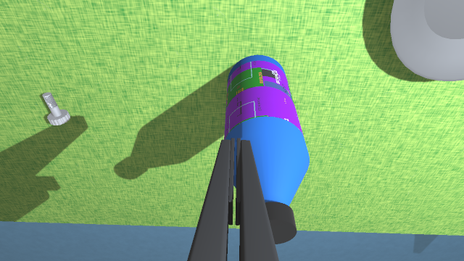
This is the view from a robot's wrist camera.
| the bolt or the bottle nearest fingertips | The bottle. |
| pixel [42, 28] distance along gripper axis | 7.7 inches. |
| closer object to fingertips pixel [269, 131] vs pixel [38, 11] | Pixel [269, 131]. |
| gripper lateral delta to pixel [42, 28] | Left by 8.2 inches. |
